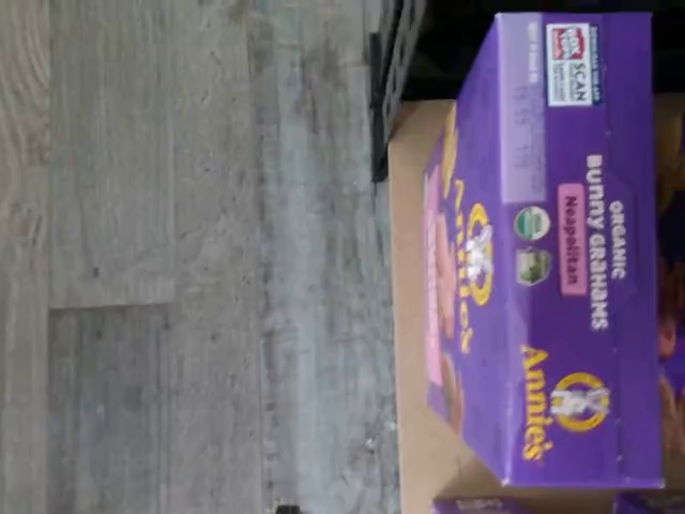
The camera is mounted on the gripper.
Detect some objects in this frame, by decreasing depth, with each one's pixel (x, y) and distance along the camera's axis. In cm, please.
cardboard tray: [434, 462]; 37.8 cm
black plastic crate: [421, 49]; 33.9 cm
purple cracker box: [539, 218]; 18.7 cm

